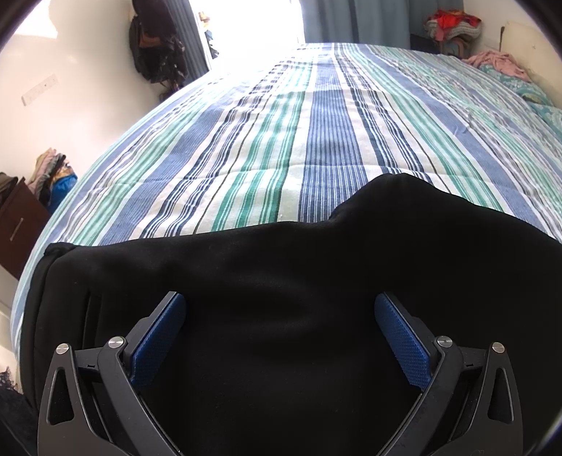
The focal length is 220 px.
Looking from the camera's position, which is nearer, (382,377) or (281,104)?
(382,377)

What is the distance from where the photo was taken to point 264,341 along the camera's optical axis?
0.283ft

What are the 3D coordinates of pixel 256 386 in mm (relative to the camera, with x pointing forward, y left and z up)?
(76, 10, -66)

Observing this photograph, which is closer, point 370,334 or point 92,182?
point 370,334

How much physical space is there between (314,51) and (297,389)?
115.5 cm

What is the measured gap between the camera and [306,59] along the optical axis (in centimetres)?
63.1

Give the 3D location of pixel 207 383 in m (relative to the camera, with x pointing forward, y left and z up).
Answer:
(0.077, 0.032, -0.068)

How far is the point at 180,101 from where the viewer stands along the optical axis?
0.487m

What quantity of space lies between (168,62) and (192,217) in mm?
2274

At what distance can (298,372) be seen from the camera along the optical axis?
7.9 cm

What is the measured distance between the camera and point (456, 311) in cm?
8.1

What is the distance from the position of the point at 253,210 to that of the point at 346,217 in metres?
0.079

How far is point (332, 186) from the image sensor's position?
169 mm

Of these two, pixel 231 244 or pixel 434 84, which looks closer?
pixel 231 244

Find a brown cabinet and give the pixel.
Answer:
[14,223]

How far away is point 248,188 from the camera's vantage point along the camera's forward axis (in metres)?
0.187

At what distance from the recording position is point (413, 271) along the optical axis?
0.313ft

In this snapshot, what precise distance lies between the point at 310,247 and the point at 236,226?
71 mm
